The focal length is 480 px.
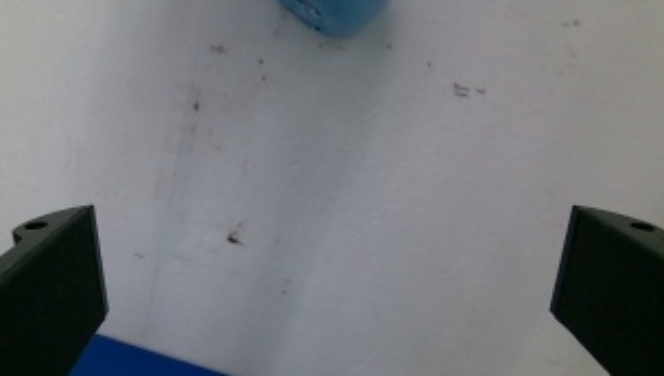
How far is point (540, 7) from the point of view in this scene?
237 millimetres

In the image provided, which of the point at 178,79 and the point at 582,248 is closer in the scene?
the point at 582,248

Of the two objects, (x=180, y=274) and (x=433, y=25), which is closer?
(x=433, y=25)

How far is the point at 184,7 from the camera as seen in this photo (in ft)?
0.77

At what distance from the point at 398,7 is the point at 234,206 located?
130 millimetres

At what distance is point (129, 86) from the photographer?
9.53 inches

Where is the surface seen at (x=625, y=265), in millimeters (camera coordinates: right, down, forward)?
(50, 14, 86)

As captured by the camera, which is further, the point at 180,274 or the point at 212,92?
the point at 180,274

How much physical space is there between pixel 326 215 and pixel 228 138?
0.07m

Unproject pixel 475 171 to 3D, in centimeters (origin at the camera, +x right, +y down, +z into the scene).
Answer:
(7.3, -0.8, 25.3)

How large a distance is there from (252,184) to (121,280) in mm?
99

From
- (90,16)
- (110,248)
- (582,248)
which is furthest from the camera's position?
(110,248)

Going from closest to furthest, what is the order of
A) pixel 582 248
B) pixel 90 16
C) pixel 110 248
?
pixel 582 248 → pixel 90 16 → pixel 110 248

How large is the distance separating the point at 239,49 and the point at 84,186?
0.379 feet

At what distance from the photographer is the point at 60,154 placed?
0.817 ft

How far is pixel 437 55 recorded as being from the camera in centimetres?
24.1

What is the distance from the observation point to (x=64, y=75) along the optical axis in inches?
9.47

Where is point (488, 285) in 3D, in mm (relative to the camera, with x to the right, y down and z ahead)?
(85, 54, 267)

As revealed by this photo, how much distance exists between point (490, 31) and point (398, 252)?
0.391ft

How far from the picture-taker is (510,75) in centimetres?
24.3

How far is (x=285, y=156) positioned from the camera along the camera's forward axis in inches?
9.86

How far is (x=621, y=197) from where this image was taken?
0.26m

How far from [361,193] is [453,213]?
50mm
